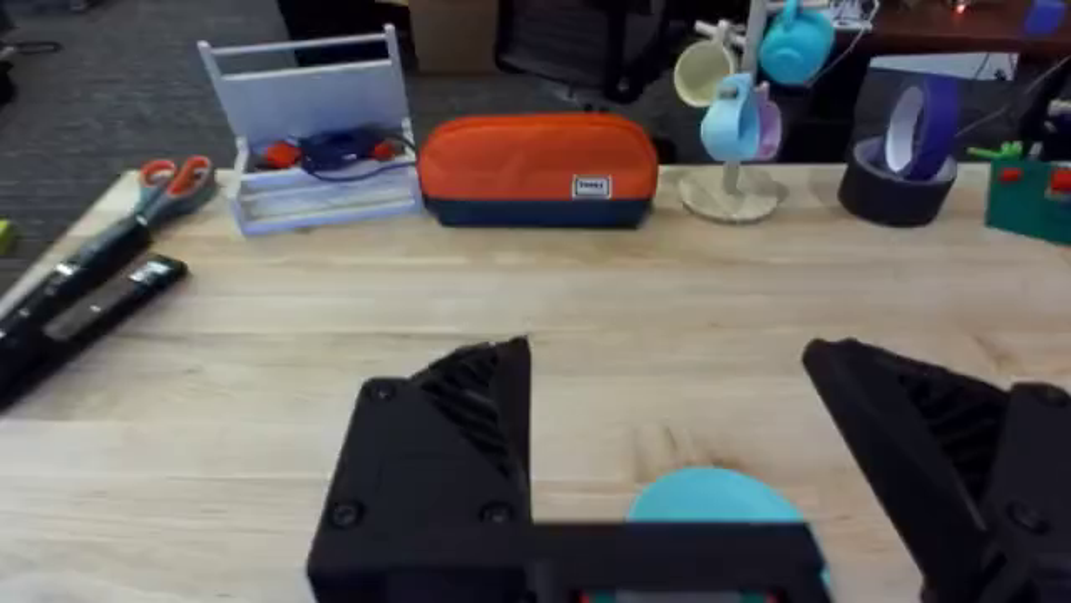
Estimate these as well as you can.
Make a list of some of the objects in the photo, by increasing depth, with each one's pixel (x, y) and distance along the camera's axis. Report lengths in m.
light blue plate: [691, 494]; 0.384 m
small pastel mug: [795, 46]; 0.511 m
small pastel mug: [730, 129]; 0.535 m
purple tape roll: [919, 138]; 0.548 m
small pastel mug: [698, 71]; 0.575 m
orange pencil case: [536, 170]; 0.578 m
black tape roll: [867, 190]; 0.592 m
small pastel mug: [770, 116]; 0.597 m
green toy box: [1030, 198]; 0.617 m
mug tree stand: [743, 193]; 0.633 m
orange handled scissors: [169, 190]; 0.640 m
black office chair: [614, 49]; 1.799 m
cardboard box: [449, 36]; 2.943 m

